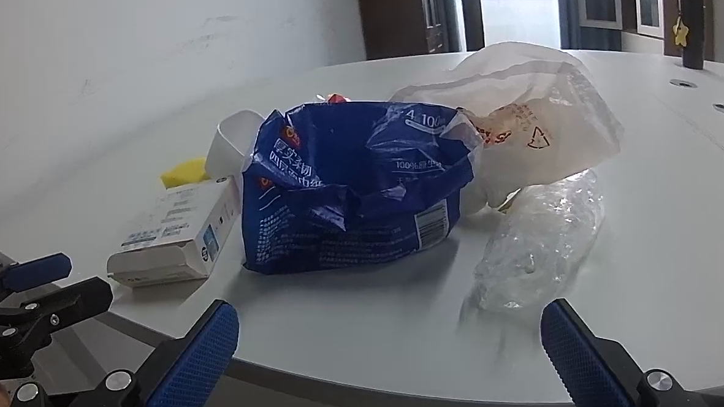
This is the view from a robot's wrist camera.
<question>Before I pick it up, is the crumpled blue bag wider than 7 cm?</question>
<answer>yes</answer>
